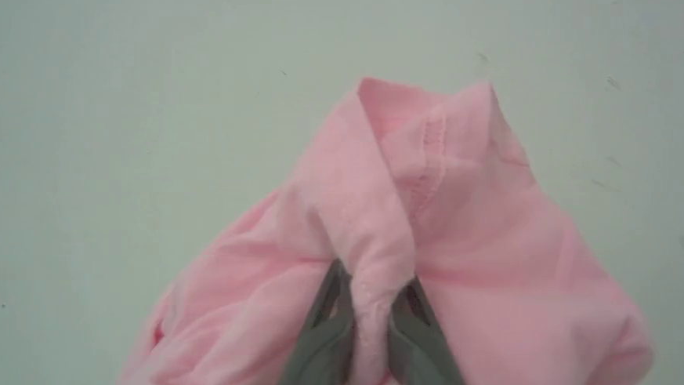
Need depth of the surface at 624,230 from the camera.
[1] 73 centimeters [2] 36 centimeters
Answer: [2] 36 centimeters
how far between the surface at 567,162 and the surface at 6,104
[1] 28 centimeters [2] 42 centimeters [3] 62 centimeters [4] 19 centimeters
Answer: [3] 62 centimeters
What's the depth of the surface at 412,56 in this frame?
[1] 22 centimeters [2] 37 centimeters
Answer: [2] 37 centimeters
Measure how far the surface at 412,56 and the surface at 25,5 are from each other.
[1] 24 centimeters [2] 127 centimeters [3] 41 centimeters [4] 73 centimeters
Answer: [3] 41 centimeters
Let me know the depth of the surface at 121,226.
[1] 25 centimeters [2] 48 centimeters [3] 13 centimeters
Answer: [2] 48 centimeters
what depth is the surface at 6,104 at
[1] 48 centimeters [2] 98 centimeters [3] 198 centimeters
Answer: [1] 48 centimeters
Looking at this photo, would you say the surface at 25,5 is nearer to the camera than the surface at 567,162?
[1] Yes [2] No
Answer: [2] No
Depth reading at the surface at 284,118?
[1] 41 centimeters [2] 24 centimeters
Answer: [1] 41 centimeters
